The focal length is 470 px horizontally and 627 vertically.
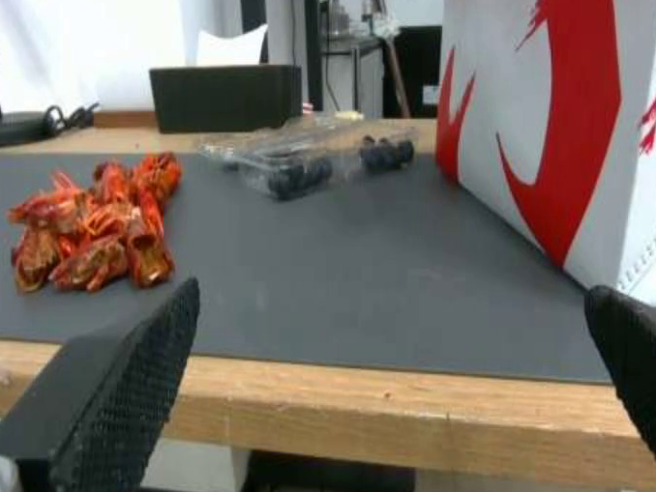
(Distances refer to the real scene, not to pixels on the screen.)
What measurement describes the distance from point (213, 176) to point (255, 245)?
0.195 metres

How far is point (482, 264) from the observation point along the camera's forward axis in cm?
31.0

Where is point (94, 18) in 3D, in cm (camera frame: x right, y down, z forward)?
(-43.1, -31.4, 89.9)

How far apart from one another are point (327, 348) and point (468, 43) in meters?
0.252

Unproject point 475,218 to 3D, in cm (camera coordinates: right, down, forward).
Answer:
(11.9, -1.6, 37.7)

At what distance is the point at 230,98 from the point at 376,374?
0.627 m

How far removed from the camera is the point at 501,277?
0.960 feet

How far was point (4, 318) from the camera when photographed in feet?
0.950

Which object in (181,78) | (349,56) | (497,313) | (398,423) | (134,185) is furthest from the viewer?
(349,56)

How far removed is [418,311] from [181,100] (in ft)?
2.096

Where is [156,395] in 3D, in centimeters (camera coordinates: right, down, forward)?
(-3.6, 2.4, 9.9)

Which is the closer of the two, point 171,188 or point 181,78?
point 171,188

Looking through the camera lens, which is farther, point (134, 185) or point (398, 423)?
point (134, 185)

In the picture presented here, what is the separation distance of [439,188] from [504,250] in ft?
0.440

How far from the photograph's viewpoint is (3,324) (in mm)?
283

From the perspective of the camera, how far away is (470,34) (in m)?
0.386

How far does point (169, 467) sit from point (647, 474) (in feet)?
3.933

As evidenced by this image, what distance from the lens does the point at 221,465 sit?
3.798 ft

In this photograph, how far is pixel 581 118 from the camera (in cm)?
25.9

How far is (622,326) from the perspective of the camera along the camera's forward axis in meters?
0.102

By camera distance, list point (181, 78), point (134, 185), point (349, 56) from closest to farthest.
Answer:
point (134, 185), point (181, 78), point (349, 56)

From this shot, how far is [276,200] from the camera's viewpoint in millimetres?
456

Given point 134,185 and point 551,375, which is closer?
point 551,375
